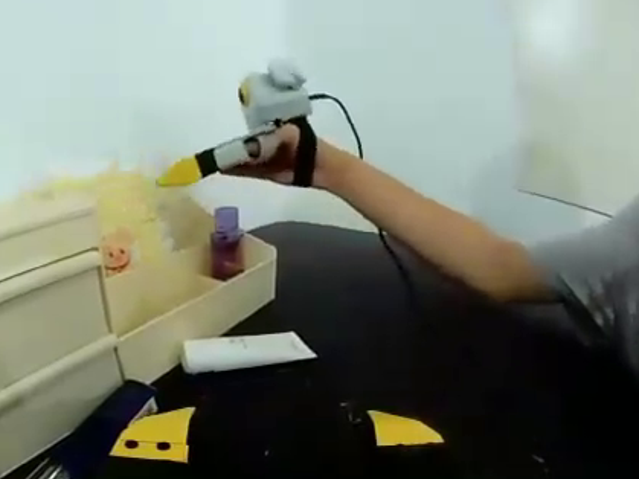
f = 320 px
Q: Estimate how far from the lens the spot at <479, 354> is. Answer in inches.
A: I'd say 11.4 inches.
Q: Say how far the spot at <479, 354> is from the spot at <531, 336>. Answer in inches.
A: About 4.0 inches, straight-line.
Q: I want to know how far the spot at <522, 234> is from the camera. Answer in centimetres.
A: Somewhere near 59.3 centimetres.
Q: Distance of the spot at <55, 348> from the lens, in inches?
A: Estimated at 5.2 inches.
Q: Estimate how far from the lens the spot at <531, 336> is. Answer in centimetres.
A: 32.3 centimetres, roughly.
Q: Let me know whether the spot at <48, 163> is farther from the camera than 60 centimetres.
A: no
